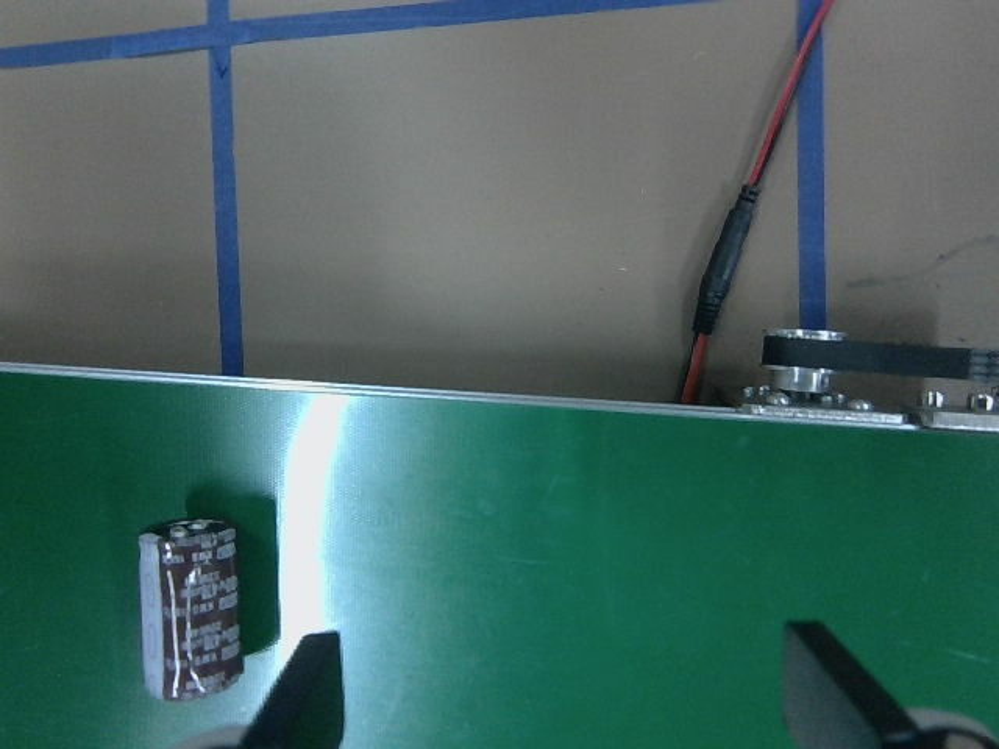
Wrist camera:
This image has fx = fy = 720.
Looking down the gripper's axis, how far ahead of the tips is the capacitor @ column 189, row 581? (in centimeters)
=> ~7.7 cm.
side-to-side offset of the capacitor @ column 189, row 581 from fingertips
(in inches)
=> 4.5 in to the left.
